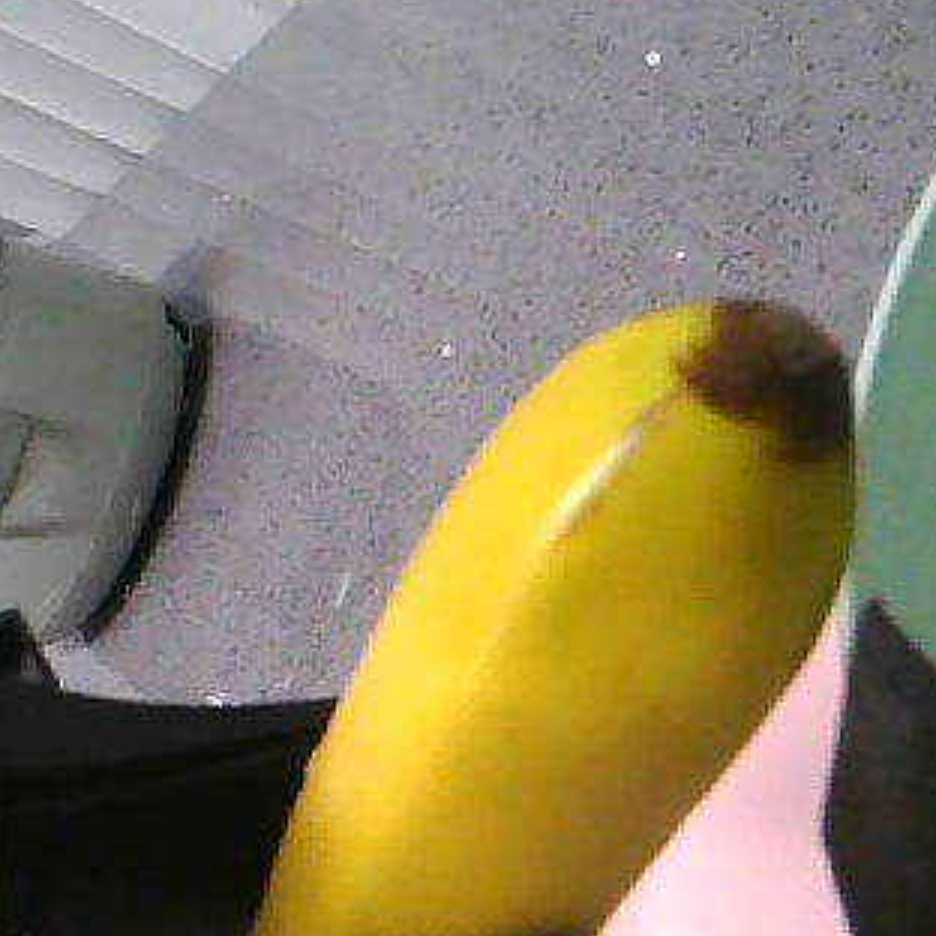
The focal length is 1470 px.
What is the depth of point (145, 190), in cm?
126.4
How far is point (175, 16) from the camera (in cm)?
109.0
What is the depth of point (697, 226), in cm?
49.1
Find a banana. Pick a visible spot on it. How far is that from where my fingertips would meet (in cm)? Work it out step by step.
Where the fingertips would meet: pixel (407, 781), depth ≈ 11.7 cm
Banana: pixel (613, 592), depth ≈ 13.2 cm
Forward = object depth - fingertip depth = 13.2 - 11.7 = 1.5 cm
Right of the fingertips ≈ 1.9 cm
Down from the fingertips ≈ -1.3 cm
Straight-line distance = √(forward² + right² + down²) = √(1.5² + 1.9² + (-1.3)²) = 2.7 cm
